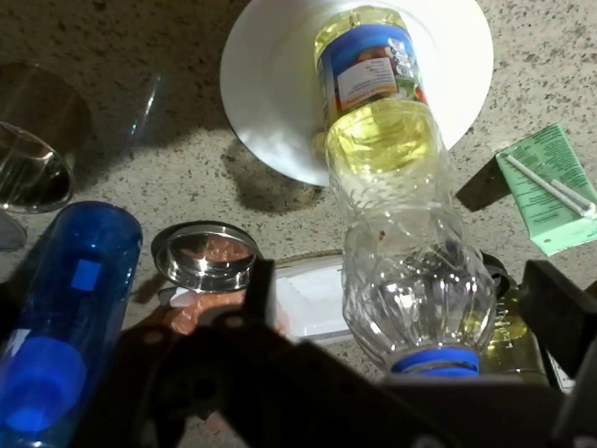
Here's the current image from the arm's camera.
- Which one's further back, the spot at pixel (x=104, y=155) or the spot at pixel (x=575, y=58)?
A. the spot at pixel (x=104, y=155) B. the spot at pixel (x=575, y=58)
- A. the spot at pixel (x=104, y=155)
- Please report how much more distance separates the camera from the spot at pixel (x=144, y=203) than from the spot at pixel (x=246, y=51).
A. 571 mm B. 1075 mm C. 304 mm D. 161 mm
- D. 161 mm
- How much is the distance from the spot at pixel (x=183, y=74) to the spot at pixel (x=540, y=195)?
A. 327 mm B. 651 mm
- A. 327 mm
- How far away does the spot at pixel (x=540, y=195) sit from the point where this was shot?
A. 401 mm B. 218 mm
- A. 401 mm
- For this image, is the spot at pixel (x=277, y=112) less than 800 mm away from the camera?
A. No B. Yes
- B. Yes
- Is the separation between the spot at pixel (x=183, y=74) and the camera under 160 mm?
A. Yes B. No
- B. No
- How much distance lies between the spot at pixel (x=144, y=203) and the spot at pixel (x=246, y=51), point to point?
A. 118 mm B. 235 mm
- B. 235 mm
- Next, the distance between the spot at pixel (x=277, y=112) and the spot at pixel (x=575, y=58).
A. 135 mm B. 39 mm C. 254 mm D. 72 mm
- C. 254 mm
